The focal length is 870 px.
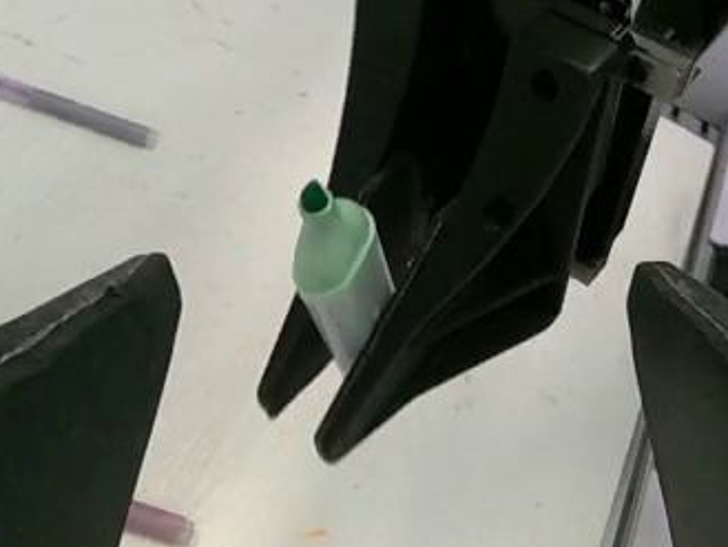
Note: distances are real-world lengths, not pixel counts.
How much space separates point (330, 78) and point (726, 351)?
562mm

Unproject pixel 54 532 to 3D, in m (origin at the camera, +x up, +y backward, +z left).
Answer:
(-0.031, -0.113, 0.038)

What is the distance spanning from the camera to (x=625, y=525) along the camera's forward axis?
499mm

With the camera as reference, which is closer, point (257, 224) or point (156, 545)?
point (156, 545)

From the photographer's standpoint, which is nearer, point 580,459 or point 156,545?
point 156,545

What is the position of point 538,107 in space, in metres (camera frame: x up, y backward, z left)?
(0.035, -0.179, -0.037)

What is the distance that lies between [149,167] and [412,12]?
15.27 inches

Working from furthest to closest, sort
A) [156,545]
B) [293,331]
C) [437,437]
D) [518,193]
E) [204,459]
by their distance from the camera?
[437,437]
[204,459]
[156,545]
[293,331]
[518,193]

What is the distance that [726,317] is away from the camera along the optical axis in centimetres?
11.0

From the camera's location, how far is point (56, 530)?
11.3cm

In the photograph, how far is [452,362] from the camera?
9.29 inches

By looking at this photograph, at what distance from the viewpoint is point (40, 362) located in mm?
106

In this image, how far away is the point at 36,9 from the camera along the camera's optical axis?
595 mm

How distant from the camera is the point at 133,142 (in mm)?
554

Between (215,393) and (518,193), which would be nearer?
(518,193)

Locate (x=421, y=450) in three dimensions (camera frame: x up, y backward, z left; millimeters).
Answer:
(-97, -492, -33)

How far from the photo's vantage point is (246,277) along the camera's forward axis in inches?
20.59

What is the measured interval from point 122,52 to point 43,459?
0.533 m

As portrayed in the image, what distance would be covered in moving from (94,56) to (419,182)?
434 millimetres

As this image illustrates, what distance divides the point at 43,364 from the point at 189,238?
0.428 meters

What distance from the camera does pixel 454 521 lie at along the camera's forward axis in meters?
0.475

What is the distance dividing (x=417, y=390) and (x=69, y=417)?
12.9 cm

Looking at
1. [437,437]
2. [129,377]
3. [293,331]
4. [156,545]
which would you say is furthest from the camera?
[437,437]
